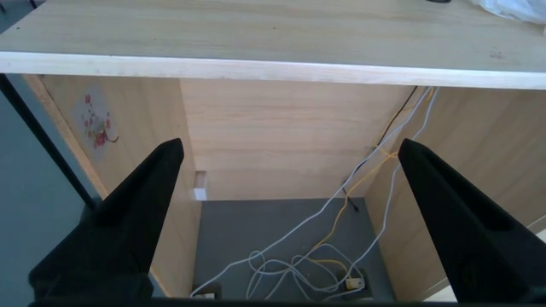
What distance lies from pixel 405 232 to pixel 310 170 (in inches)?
17.80

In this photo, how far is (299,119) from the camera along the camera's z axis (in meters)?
1.023

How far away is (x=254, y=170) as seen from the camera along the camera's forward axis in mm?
1213

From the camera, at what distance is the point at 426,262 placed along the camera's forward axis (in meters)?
0.989

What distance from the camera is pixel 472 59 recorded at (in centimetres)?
29.7

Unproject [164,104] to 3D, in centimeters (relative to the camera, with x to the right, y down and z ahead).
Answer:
(-27.4, -14.5, 70.4)

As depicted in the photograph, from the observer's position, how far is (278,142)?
3.610 ft

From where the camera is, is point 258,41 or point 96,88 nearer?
point 258,41

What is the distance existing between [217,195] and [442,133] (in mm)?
941

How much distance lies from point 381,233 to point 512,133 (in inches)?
28.18

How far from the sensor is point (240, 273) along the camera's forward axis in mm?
1173

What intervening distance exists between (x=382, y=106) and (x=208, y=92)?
0.612 meters

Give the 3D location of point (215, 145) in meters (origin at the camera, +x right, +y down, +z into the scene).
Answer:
(-0.221, -0.063, 1.078)

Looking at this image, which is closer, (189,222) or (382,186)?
(189,222)

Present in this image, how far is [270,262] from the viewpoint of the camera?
3.965 ft

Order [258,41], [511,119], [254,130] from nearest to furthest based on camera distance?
1. [258,41]
2. [511,119]
3. [254,130]

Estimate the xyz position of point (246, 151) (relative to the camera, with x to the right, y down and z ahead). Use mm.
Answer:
(-104, -42, 1120)

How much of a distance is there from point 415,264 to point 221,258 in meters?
0.768

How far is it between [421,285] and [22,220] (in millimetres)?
1540

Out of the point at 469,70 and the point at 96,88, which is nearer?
the point at 469,70

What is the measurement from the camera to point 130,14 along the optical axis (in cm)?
26.4

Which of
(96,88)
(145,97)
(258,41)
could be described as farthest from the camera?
(145,97)

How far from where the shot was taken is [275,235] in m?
1.280
